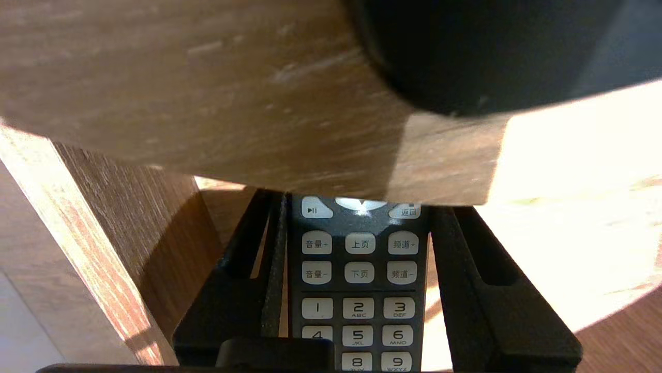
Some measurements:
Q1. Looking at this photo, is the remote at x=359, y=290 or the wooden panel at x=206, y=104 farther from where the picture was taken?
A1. The remote

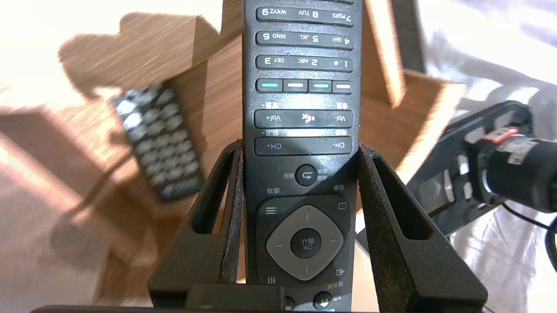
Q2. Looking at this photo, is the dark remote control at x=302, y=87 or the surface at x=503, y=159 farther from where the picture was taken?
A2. The surface at x=503, y=159

